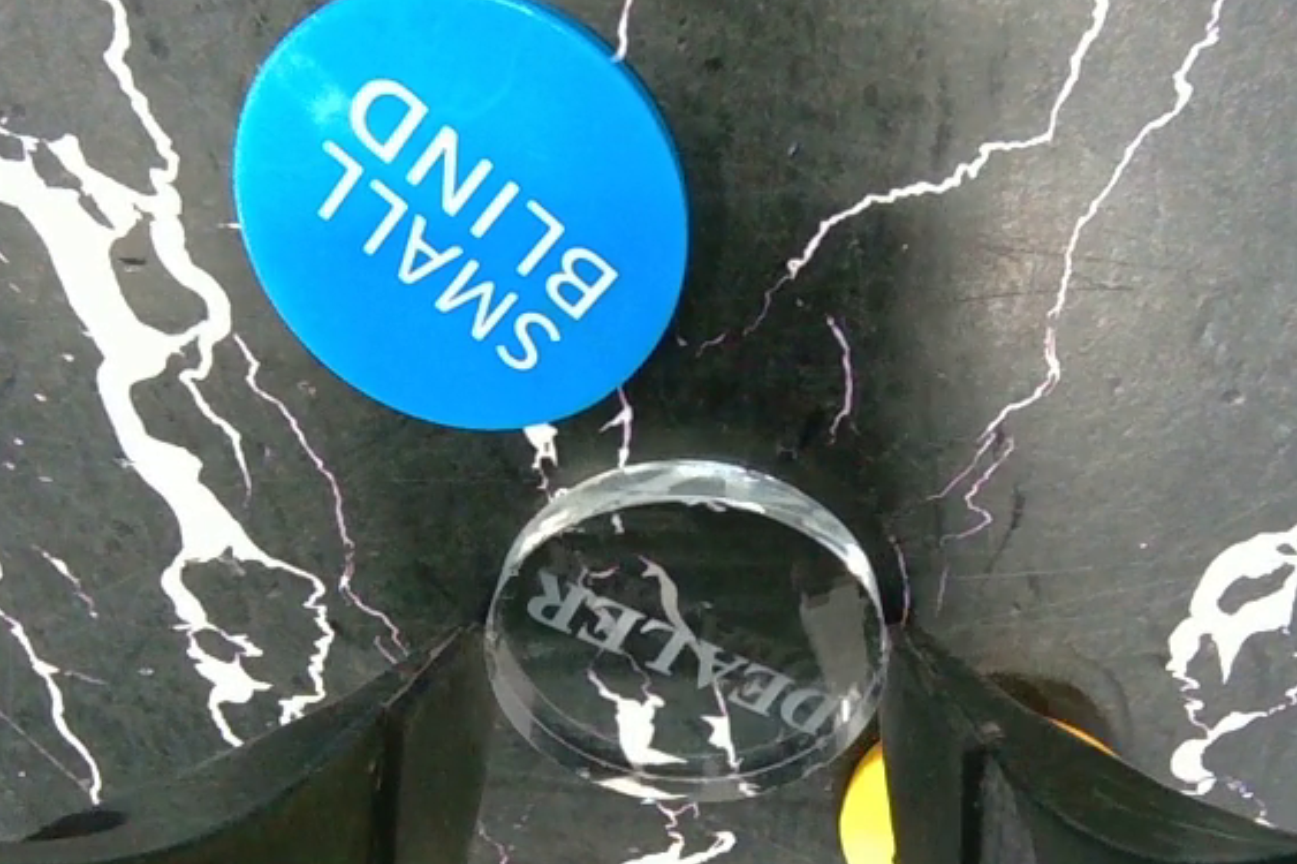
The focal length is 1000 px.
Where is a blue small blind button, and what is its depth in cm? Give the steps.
Position in the image: (459, 192)
Edges: (238, 205), (685, 205)
Size in pixels = 685 - 238 = 447 px
True size ≈ 4.9 cm
Depth = focal length · true size / size in pixels = 1000 · 4.9 / 447 = 11.0 cm
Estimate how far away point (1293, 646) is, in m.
0.15
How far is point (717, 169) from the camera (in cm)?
11.2
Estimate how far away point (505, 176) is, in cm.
10.7
